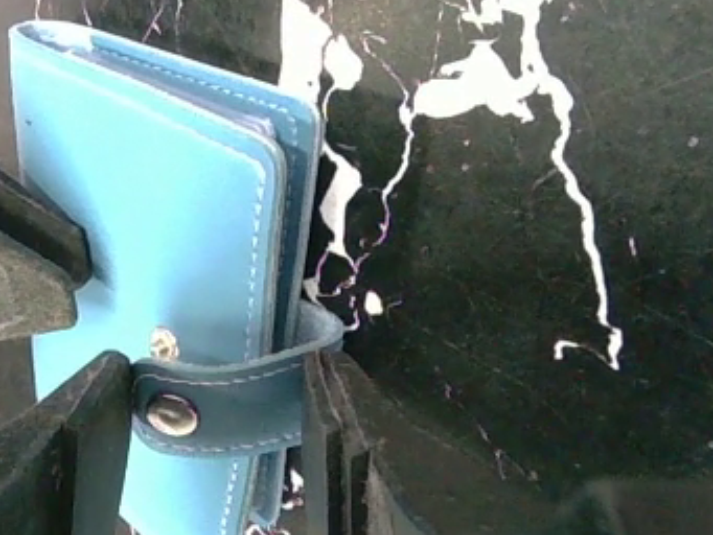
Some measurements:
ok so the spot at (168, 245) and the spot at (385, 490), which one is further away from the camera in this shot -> the spot at (168, 245)
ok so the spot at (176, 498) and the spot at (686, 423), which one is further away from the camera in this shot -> the spot at (176, 498)
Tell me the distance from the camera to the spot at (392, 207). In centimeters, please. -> 14.1 centimetres
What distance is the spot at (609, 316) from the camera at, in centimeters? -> 12.7 centimetres
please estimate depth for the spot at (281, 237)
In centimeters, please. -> 13.9 centimetres
